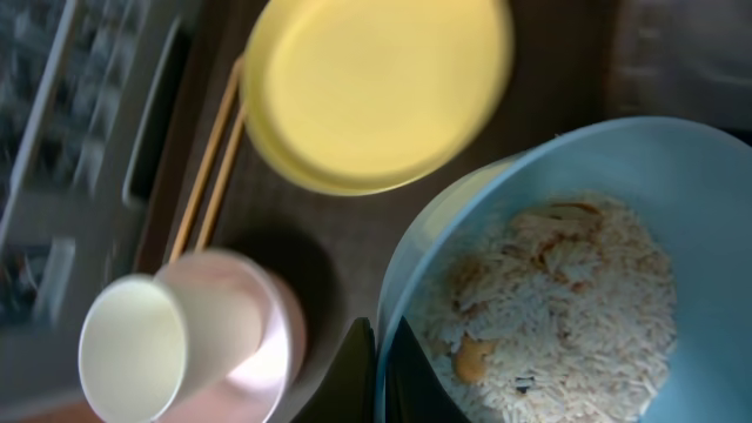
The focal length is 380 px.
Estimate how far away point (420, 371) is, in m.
0.07
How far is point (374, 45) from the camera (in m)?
0.27
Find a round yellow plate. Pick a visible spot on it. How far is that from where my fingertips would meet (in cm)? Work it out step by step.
Where the fingertips would meet: pixel (371, 350), depth: about 9.5 cm
Round yellow plate: pixel (374, 78), depth: about 26.7 cm
Forward = object depth - fingertip depth = 26.7 - 9.5 = 17.2 cm
Right of the fingertips: about 0.1 cm
Down from the fingertips: about -12.7 cm
Straight-line distance = sqrt(forward^2 + right^2 + down^2) = sqrt(17.2^2 + 0.1^2 + (-12.7)^2) = 21.4 cm
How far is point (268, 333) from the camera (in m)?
0.27
